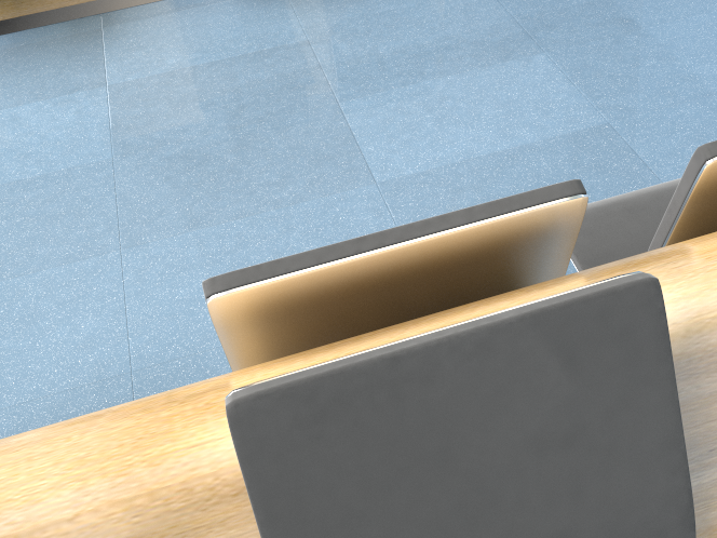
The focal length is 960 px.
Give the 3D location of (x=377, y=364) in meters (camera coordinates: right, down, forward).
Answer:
(0.02, 0.10, 1.01)

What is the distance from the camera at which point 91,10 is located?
3919 mm

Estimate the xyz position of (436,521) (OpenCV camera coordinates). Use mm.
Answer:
(87, 279, 1074)

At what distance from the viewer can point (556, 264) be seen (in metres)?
1.34

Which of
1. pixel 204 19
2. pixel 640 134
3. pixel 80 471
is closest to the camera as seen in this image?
pixel 80 471

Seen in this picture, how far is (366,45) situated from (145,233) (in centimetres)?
116

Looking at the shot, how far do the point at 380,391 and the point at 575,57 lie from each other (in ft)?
7.92

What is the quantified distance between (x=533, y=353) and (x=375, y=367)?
0.58 feet

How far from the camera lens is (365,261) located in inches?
45.9

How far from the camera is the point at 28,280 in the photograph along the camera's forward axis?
2.66 meters

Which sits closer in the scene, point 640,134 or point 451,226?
point 451,226

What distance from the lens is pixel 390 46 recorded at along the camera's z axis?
3.40 m

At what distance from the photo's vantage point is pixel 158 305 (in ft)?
8.23

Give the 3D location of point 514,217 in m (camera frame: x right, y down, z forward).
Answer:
(0.19, -0.06, 1.18)

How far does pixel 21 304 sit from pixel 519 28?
6.27 ft

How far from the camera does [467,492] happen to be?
1070 mm

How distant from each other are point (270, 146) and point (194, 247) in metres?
0.50

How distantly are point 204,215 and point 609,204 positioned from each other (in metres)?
1.28

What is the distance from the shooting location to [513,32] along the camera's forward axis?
336 cm

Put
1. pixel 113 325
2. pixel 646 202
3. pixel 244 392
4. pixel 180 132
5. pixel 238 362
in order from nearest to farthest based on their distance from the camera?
pixel 244 392 → pixel 238 362 → pixel 646 202 → pixel 113 325 → pixel 180 132

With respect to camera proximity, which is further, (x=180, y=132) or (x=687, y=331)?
(x=180, y=132)

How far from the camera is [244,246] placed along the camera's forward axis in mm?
2641

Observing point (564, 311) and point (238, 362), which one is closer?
point (564, 311)
